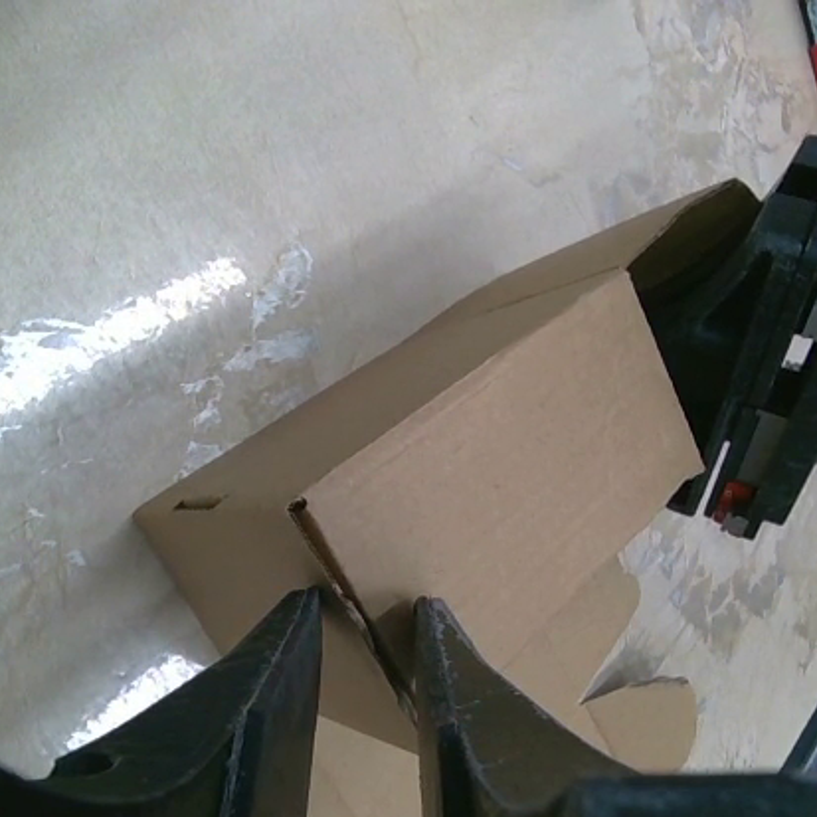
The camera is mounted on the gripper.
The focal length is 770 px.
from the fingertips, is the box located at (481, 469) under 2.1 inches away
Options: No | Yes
Yes
